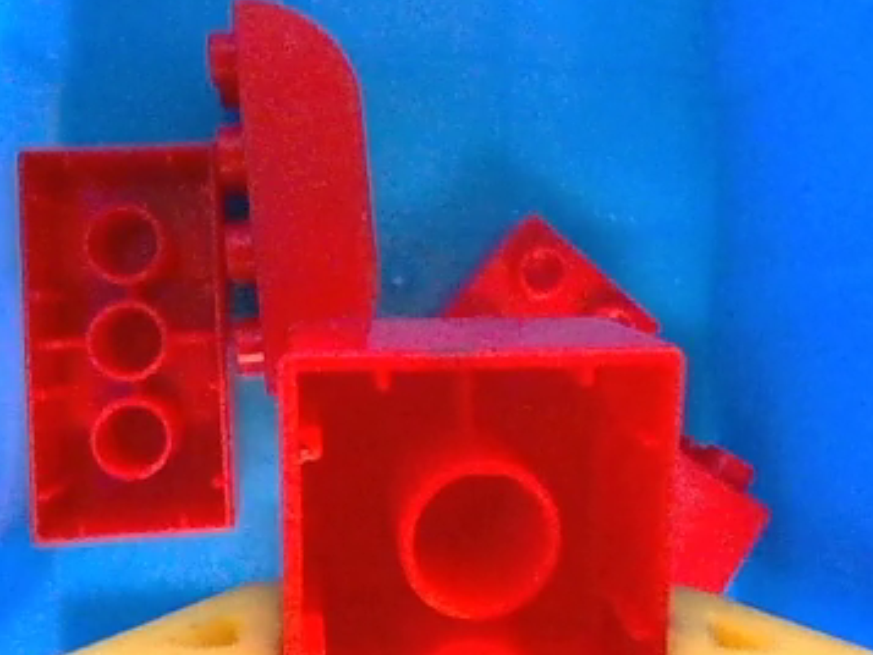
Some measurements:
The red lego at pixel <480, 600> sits 1.8cm from the gripper's fingertips.
